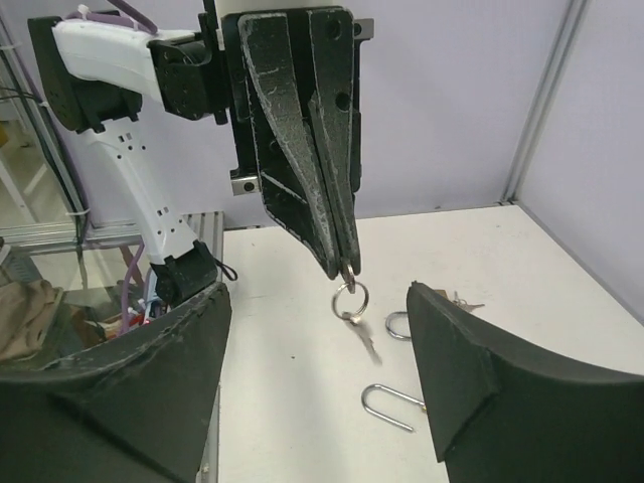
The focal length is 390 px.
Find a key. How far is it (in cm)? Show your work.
Location: (356, 324)
Edges: (348, 313), (381, 358)
Apparent size = sqrt((381 - 348)^2 + (358 - 313)^2) = 56 px
Actual size ≈ 9.5 cm
Distance from the camera = focal length * actual size / apparent size = 390 * 9.5 / 56 = 66.2 cm
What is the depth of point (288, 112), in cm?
17.9
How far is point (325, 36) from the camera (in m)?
0.178
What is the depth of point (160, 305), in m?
0.682
